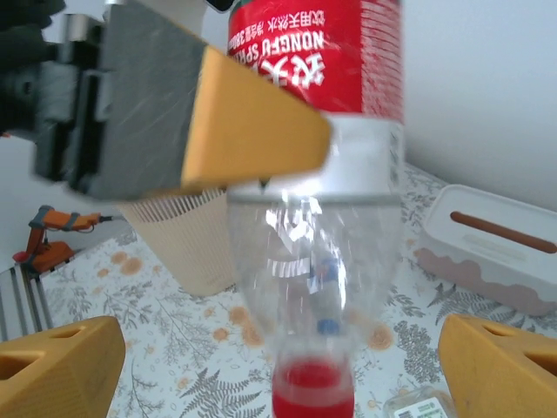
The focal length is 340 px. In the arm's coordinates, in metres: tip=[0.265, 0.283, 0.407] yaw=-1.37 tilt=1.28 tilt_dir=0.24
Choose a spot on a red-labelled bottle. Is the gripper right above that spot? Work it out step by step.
Red-labelled bottle: pixel (318, 218)
Going straight down, the gripper lands at: (294, 379)
Offset right in the picture ≈ 0.014 m
Offset up in the picture ≈ 0.028 m
Picture right, in the arm's axes = (cos(yaw), sin(yaw)) = (cos(-1.37), sin(-1.37)) = (0.199, -0.980)
Picture up, in the arm's axes = (-sin(yaw), cos(yaw)) = (0.980, 0.199)
Move = offset right × picture right + offset up × picture up = 0.014 × (0.199, -0.980) + 0.028 × (0.980, 0.199) = (0.030, -0.008) m
Goal = tip + move = (0.265, 0.283) + (0.030, -0.008) = (0.295, 0.275) m
Length of the move = √(0.030² + (-0.008)²) = 0.031 m
Lined up (within 0.02 m)? 0.031 ≥ 0.02, so no
